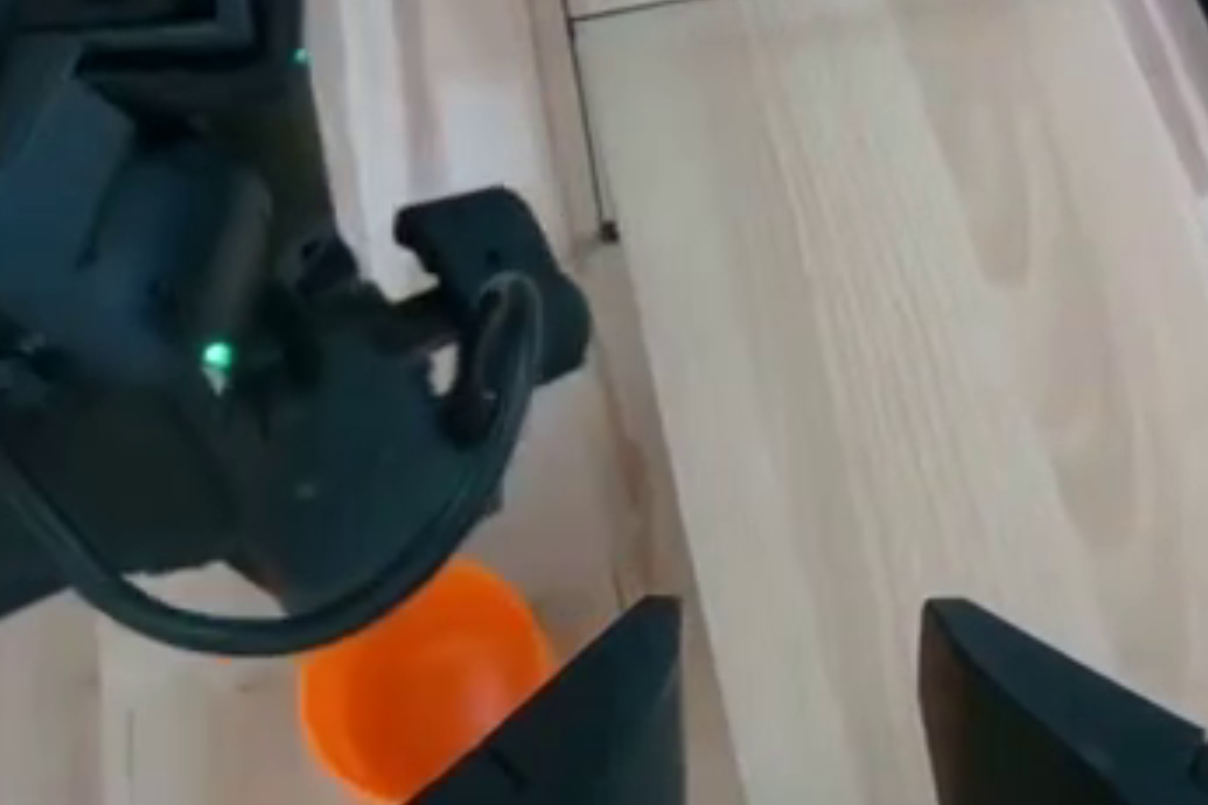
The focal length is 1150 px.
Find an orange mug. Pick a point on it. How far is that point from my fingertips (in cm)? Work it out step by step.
Where the fingertips would meet: at (835, 645), depth: about 10.9 cm
Orange mug: at (414, 687), depth: about 46.5 cm
Forward = object depth - fingertip depth = 46.5 - 10.9 = 35.6 cm
Right of the fingertips: about -13.6 cm
Down from the fingertips: about 7.8 cm
Distance = sqrt(forward^2 + right^2 + down^2) = sqrt(35.6^2 + (-13.6)^2 + 7.8^2) = 38.9 cm
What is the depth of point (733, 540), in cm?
35.1
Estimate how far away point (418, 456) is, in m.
0.269
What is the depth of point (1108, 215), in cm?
39.3
